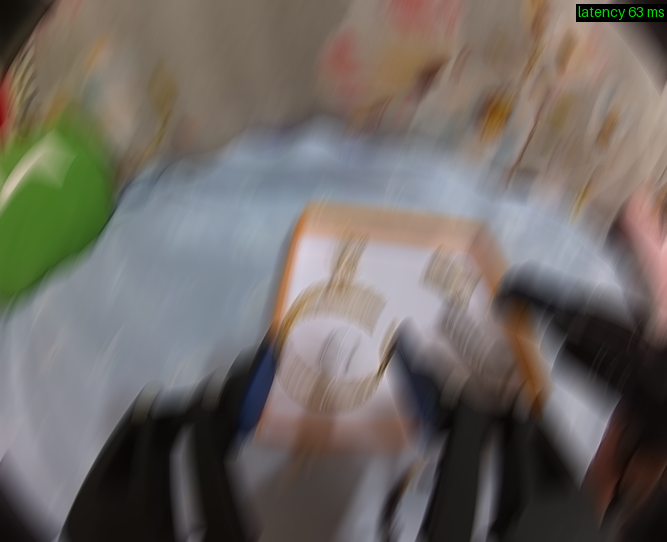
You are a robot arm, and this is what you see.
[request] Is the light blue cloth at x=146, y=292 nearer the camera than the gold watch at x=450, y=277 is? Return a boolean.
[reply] true
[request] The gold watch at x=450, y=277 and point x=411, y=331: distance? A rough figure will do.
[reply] About 0.08 metres apart.
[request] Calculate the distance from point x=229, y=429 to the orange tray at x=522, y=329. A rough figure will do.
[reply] 0.23 metres
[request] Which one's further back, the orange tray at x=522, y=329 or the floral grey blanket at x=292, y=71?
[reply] the floral grey blanket
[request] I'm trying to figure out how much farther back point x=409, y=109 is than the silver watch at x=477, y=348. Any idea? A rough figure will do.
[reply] 0.11 metres.
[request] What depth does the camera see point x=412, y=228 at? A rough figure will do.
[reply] Estimated at 0.26 metres.
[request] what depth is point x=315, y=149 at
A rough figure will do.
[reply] It's roughly 0.28 metres from the lens.
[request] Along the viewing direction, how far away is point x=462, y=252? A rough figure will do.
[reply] Depth: 0.28 metres.
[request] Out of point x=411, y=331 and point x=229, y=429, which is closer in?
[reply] Point x=229, y=429 is the nearer one.
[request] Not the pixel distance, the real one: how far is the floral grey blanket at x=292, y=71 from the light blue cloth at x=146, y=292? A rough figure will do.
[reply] I'd say 0.30 metres.
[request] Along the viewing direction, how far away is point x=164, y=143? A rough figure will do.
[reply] The depth is 0.29 metres.
